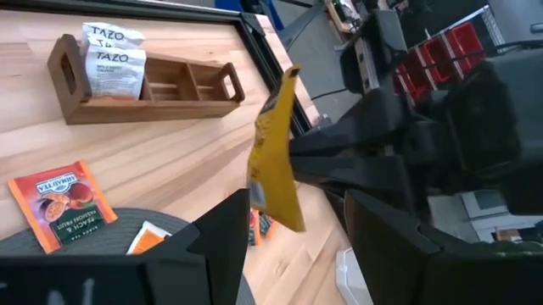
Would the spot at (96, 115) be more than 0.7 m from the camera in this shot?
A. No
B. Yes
A
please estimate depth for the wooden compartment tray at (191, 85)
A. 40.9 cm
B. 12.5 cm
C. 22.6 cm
A
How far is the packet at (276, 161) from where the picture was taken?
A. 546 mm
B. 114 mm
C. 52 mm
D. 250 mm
B
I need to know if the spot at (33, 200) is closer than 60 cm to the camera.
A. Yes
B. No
A
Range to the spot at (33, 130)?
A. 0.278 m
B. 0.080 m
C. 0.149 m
A
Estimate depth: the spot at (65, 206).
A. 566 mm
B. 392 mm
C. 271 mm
C
